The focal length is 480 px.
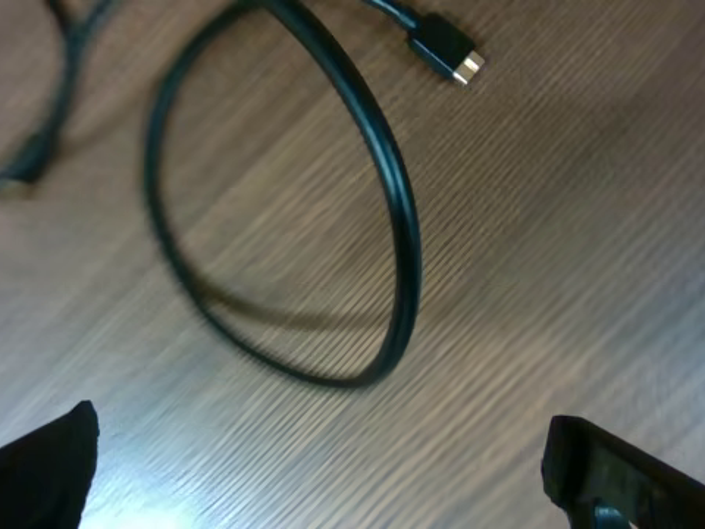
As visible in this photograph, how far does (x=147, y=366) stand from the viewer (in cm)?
18.6

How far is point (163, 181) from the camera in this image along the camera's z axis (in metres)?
0.191

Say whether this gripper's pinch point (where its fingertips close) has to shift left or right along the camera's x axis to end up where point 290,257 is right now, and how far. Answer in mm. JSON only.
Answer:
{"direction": "left", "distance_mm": 19}

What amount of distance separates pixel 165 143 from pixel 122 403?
107mm

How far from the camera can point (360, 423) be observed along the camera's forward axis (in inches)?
6.90

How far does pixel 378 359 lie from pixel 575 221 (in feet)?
0.280

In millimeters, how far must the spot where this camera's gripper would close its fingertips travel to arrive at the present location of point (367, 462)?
88

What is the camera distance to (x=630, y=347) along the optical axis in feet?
0.550

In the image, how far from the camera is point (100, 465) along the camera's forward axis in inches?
7.28

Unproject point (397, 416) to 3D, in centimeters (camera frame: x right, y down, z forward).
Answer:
(1.6, 5.5, 17.4)

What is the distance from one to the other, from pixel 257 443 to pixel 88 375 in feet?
0.248

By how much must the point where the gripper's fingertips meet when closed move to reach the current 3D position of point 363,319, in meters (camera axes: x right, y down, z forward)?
(0.009, -0.014, 0.083)

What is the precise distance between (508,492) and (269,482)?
86 millimetres

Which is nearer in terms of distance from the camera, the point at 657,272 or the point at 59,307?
the point at 657,272

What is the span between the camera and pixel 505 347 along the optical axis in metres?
0.172

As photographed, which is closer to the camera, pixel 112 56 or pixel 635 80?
pixel 635 80

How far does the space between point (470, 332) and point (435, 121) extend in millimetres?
80

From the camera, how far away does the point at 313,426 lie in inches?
6.97

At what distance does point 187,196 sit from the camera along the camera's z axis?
0.621 feet

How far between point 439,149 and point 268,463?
13.5 cm

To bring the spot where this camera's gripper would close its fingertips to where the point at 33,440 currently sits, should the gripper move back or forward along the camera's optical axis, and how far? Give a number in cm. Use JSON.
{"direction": "back", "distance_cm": 2.1}

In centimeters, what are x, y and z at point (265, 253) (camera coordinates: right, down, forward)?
(-3.4, -0.4, 18.4)

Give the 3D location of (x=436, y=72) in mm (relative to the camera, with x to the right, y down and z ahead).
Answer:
(32, -73, 182)

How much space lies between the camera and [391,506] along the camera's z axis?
0.172m
